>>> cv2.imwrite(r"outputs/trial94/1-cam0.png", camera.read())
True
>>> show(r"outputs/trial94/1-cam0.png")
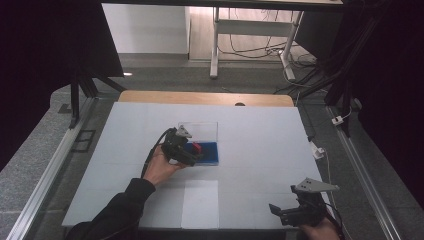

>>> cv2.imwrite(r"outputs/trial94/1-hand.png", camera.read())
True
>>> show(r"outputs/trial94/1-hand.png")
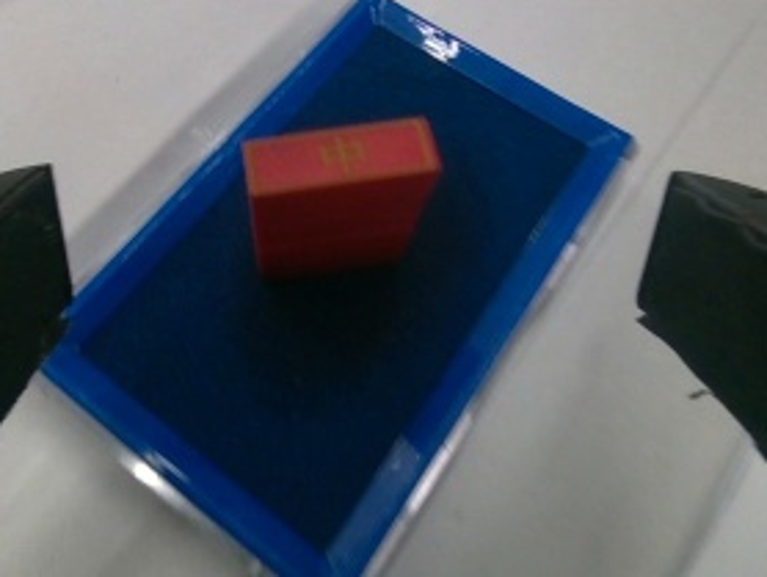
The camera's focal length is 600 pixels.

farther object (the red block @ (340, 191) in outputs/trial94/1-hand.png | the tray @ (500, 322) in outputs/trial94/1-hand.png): the tray
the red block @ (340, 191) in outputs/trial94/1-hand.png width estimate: 3 cm
